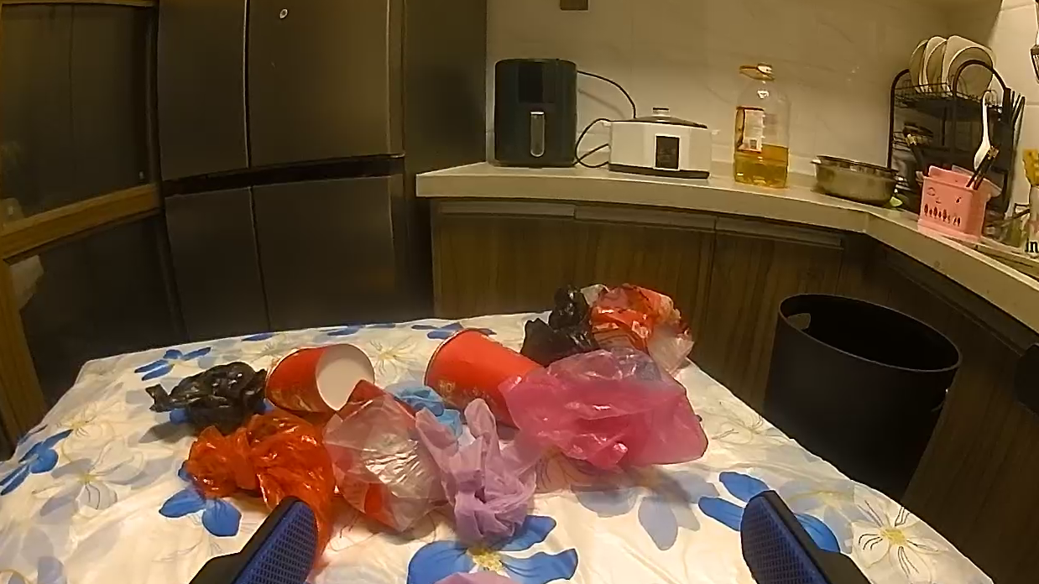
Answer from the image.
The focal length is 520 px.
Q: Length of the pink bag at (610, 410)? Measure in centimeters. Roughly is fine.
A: About 12 cm.
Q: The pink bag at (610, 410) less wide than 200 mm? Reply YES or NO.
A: YES.
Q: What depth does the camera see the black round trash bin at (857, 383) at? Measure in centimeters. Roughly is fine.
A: Roughly 41 cm from the viewpoint.
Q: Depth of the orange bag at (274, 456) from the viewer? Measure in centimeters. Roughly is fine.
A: It's about 30 cm away.
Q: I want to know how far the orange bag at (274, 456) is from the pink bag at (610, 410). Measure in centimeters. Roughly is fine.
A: Around 22 cm, point to point.
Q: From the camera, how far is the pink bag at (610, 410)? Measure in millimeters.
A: That's 335 mm.
